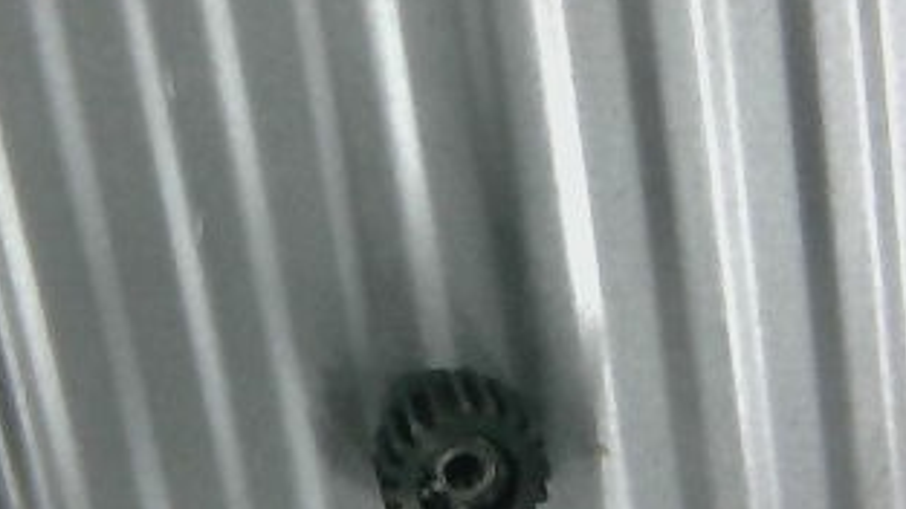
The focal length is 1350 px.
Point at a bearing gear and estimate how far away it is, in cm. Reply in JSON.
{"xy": [461, 467], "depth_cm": 17.2}
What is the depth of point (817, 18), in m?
0.171
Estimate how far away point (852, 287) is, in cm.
17.9
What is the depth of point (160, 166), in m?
0.168
